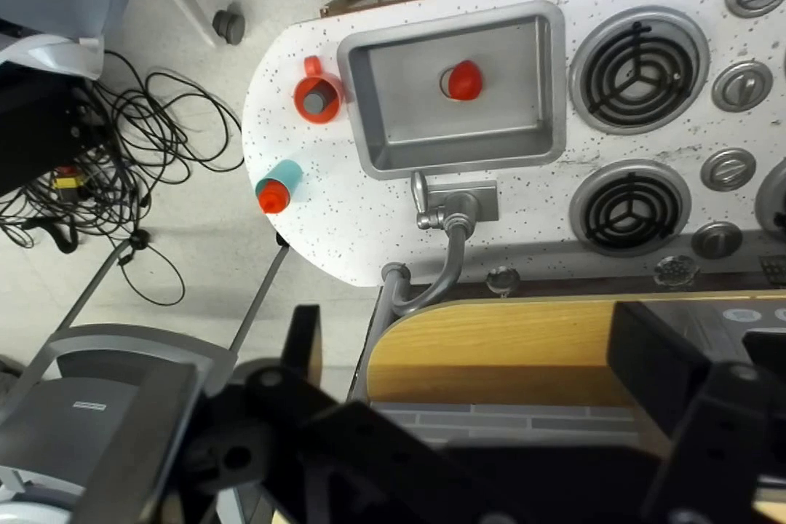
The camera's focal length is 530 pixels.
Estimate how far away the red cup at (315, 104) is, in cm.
60.4
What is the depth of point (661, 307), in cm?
45.2
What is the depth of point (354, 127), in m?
0.67
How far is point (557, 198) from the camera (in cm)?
67.0
